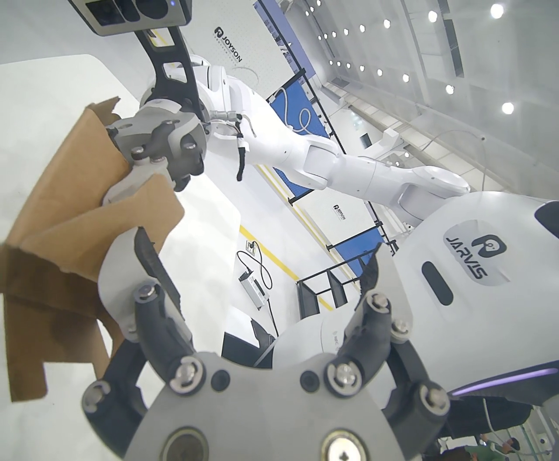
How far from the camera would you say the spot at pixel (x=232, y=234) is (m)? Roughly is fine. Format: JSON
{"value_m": 0.7}
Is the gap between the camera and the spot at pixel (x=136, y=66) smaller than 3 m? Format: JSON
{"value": true}
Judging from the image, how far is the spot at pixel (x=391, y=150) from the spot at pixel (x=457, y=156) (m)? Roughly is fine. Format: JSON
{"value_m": 1.3}
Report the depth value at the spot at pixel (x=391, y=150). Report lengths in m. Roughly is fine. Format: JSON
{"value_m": 4.9}
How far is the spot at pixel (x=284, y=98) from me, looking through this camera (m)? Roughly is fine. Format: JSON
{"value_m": 2.6}
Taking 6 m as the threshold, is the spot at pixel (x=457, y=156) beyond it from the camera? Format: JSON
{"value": false}
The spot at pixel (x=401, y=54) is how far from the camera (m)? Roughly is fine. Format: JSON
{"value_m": 3.9}
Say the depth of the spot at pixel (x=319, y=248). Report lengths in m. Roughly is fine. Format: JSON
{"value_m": 3.7}
